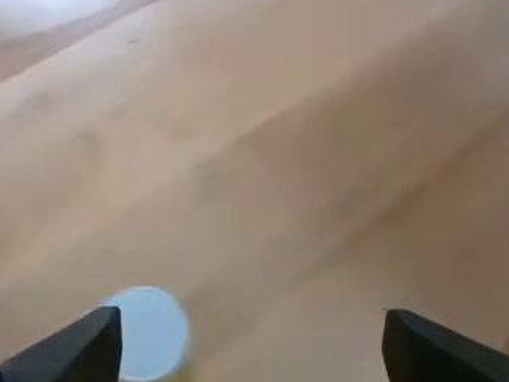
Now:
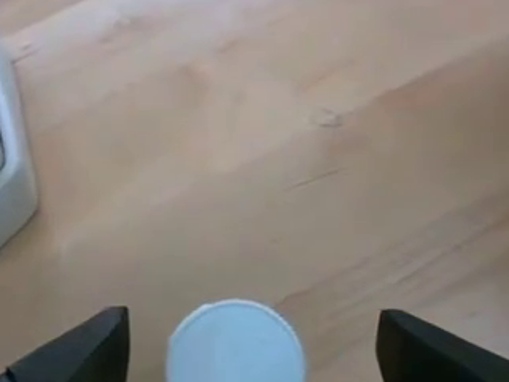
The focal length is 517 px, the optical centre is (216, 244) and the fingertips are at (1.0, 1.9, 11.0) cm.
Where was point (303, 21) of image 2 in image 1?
[172, 87]
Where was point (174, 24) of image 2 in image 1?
[71, 97]
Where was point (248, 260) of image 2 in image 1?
[151, 271]
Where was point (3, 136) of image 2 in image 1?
out of view
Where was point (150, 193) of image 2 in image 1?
[67, 231]
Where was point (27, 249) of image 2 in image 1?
out of view
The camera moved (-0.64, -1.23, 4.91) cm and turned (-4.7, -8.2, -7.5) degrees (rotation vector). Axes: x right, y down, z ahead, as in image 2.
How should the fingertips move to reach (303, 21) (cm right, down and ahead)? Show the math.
Match in image 1: (172, 87)
Lens distortion: small
Corrected for the turn = (172, 87) rotated by (4.7, 8.2, 7.5) degrees = (270, 40)
Shift in x = 270 - 303 = -33 px
Pixels from centre = 270 - 216 = 54 px
Depth = (focal length × move right - pixels from centre × move ahead) / shift = (517 × (-0.64) - 54 × 4.91) / (-33) = (-330.88 - 265.14) / (-33) = -596.02 / (-33) = 18.1 cm
Right of the camera = (x - centre x) × depth / focal length = (303 - 216) × 18.1 / 517 = 3.0 cm
Down from the camera = (y - centre y) × depth / focal length = (21 - 244) × 18.1 / 517 = -7.8 cm
Offset = (right, down, depth) - fingertips = (3.0, -7.8, 18.1) - (1.0, 1.9, 11.0) = (2.0, -9.7, 7.1) cm
Is that point where the fingertips would close? no
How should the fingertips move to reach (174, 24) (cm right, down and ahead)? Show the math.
Match in image 1: (71, 97)
Lens distortion: small
Corrected for the turn = (71, 97) rotated by (4.7, 8.2, 7.5) degrees = (168, 42)
Shift in y = 42 - 24 = 18 px
Pixels from centre = 42 - 244 = -202 px
Depth = (focal length × move down - pixels from centre × move ahead) / shift = (517 × (-1.23) - (-202) × 4.91) / 18 = (-635.91 - (-991.82)) / 18 = 355.91 / 18 = 19.8 cm
Right of the camera = (x - centre x) × depth / focal length = (174 - 216) × 19.8 / 517 = -1.6 cm
Down from the camera = (y - centre y) × depth / focal length = (24 - 244) × 19.8 / 517 = -8.4 cm
Offset = (right, down, depth) - fingertips = (-1.6, -8.4, 19.8) - (1.0, 1.9, 11.0) = (-2.6, -10.3, 8.8) cm
Is that point where the fingertips would close? no
